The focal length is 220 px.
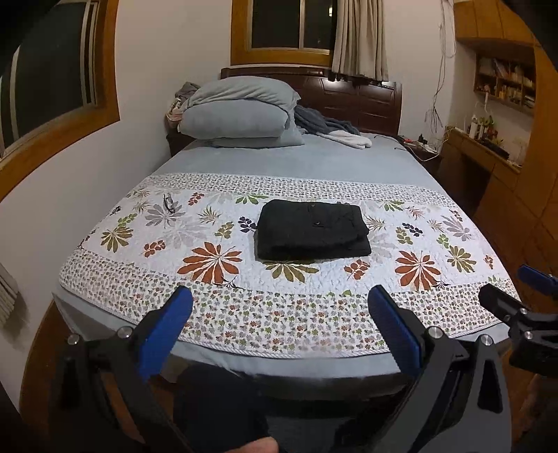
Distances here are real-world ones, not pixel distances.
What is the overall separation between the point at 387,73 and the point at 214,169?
187.9 centimetres

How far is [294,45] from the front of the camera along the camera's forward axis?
1.568 meters

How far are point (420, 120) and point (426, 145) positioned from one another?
0.292 meters

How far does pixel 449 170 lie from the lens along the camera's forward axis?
182.8 centimetres

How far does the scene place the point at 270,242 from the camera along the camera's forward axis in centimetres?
59.0

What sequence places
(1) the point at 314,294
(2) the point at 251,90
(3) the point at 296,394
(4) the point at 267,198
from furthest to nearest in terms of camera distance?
(2) the point at 251,90 → (4) the point at 267,198 → (1) the point at 314,294 → (3) the point at 296,394

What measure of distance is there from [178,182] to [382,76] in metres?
2.012

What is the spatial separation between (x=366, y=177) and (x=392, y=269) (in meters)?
0.623

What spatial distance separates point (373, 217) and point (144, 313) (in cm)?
80.5

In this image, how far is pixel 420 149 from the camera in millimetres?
1688

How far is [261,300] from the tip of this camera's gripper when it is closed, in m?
0.375

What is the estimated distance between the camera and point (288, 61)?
161.2 cm

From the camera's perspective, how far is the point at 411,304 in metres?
0.460

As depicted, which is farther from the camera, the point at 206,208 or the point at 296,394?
the point at 206,208

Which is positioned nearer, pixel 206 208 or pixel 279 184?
pixel 206 208

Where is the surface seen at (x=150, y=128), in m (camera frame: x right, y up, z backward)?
(-1.133, 0.888, -1.482)

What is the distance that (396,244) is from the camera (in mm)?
641

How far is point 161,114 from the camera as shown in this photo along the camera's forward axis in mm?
1571

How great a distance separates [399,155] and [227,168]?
4.088 feet

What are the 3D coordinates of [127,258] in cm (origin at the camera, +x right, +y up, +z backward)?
(-46.8, -8.7, -53.6)

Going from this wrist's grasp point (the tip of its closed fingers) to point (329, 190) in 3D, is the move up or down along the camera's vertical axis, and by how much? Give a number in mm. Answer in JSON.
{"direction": "up", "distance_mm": 211}

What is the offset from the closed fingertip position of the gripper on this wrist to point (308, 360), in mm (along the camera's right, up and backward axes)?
(59, -232, -248)

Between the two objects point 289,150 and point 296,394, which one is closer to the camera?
point 296,394

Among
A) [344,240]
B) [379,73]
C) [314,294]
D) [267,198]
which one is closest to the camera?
[314,294]

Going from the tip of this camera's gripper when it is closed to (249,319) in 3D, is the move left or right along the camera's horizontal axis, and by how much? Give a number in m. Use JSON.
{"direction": "left", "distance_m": 0.065}

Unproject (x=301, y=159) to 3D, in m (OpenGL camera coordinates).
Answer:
(0.125, 0.401, -1.179)

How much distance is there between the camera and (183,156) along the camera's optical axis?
1201 mm
